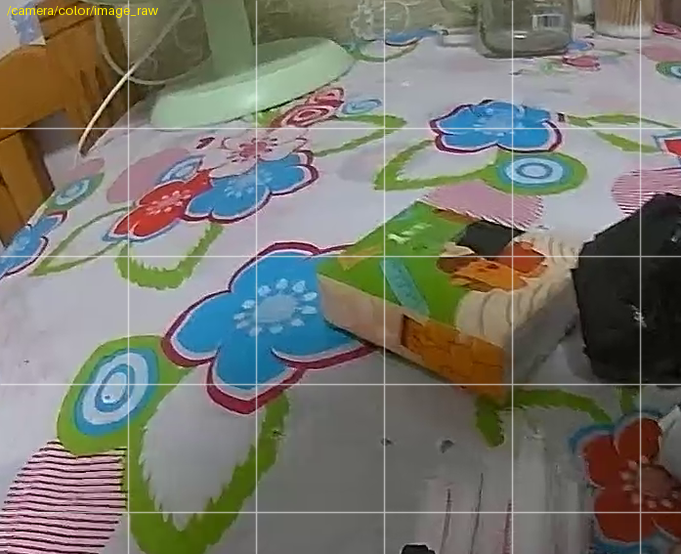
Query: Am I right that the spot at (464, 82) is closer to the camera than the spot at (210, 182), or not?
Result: No.
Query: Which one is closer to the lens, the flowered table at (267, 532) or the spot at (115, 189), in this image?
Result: The flowered table at (267, 532).
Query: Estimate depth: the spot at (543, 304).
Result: 15.9 centimetres.
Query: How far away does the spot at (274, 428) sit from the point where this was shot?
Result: 17.6 centimetres.
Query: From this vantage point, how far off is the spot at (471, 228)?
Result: 19.6 centimetres.
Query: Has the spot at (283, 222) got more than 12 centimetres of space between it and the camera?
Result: Yes.
